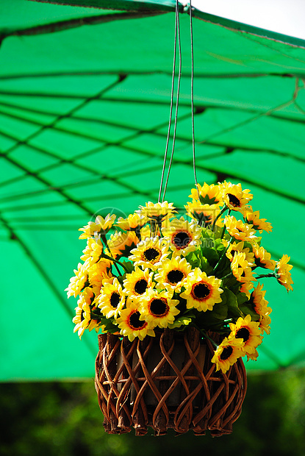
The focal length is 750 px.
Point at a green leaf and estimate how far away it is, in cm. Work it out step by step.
Pixel: (232, 304)
Edges: (225, 287), (237, 318)
Size in the image = sqrt((237 - 225)**2 + (318 - 287)**2) = 33 px
Physical size ~ 4.1 cm
Distance from the camera = focal length * physical size / size in the image = 750 * 4.1 / 33 = 93.2 cm
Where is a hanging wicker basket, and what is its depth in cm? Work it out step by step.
Pixel: (167, 385)
Edges: (96, 374), (243, 395)
Size in the image = sqrt((243 - 96)**2 + (395 - 374)**2) = 148 px
Physical size ~ 18.1 cm
Distance from the camera = focal length * physical size / size in the image = 750 * 18.1 / 148 = 91.7 cm
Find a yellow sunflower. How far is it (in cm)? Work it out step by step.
Pixel: (261, 307)
Edges: (257, 284), (267, 333)
Size in the image = sqrt((267 - 257)**2 + (333 - 284)**2) = 50 px
Physical size ~ 6.5 cm
Distance from the camera = focal length * physical size / size in the image = 750 * 6.5 / 50 = 97.5 cm
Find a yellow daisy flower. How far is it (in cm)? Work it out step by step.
Pixel: (84, 312)
Edges: (80, 338), (87, 287)
Size in the image = sqrt((87 - 80)**2 + (338 - 287)**2) = 51 px
Physical size ~ 6.7 cm
Distance from the camera = focal length * physical size / size in the image = 750 * 6.7 / 51 = 98.5 cm
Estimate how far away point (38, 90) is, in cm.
130.9
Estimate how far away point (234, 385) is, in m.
0.954
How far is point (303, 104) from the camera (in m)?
1.267
